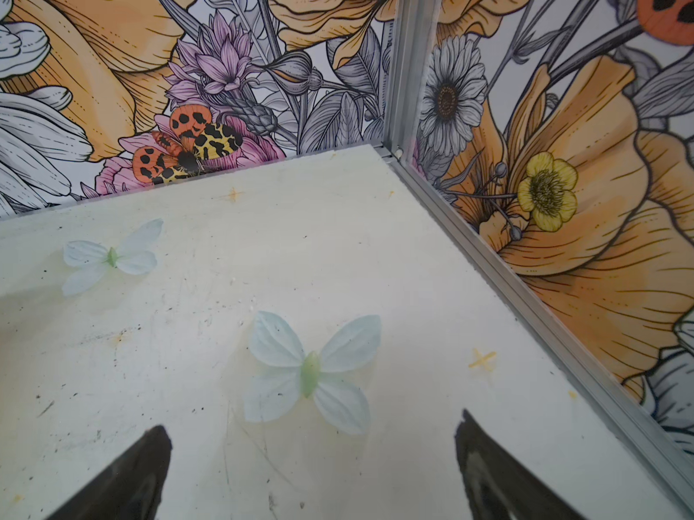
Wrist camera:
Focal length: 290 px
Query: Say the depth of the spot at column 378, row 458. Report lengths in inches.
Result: 6.9 in
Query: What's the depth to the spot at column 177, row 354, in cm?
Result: 21.1 cm
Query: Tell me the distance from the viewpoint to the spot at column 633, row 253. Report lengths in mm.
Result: 237 mm
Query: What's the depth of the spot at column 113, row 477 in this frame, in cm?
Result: 6.2 cm
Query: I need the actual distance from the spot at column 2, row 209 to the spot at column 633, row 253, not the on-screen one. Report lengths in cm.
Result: 67.8 cm
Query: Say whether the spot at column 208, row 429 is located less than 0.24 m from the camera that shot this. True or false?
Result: true
